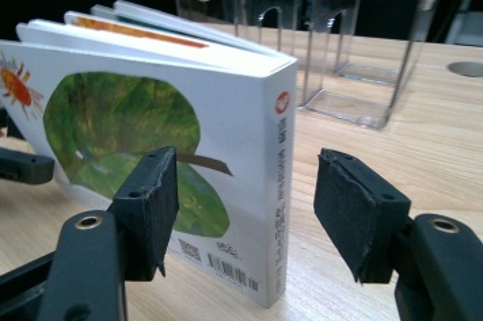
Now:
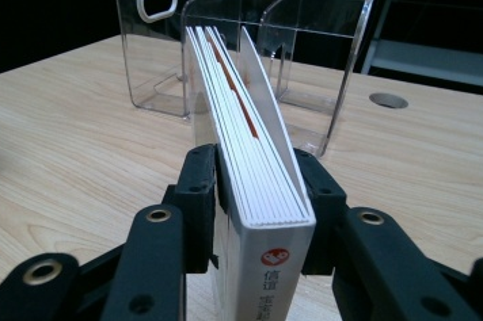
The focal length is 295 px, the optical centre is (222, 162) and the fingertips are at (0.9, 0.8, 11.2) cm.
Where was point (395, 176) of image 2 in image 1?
[475, 148]
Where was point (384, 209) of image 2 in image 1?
[459, 184]
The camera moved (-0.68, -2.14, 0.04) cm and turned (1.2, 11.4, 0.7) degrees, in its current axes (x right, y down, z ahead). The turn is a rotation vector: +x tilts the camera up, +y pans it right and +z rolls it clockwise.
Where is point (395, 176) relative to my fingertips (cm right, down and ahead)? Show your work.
In image 1: (475, 148)
Lens distortion: small
Corrected for the turn = (475, 148) rotated by (-1.2, -11.4, -0.7) degrees = (387, 153)
Disparity in y = 153 - 176 = -23 px
Pixels from centre = 153 - 162 = -9 px
Depth = (focal length * move down - pixels from centre * move ahead) / disparity = (295 * (-2.14) - (-9) * 0.04) / (-23) = (-631.3 - (-0.36)) / (-23) = -630.94 / (-23) = 27.4 cm
Right of the camera ≈ 16.2 cm
Down from the camera ≈ 1.4 cm
From the fingertips = (right, down, depth) - fingertips = (16.2, 1.4, 27.4) - (0.9, 0.8, 11.2) = (15.3, 0.6, 16.2) cm
Is that point where the fingertips would close? no
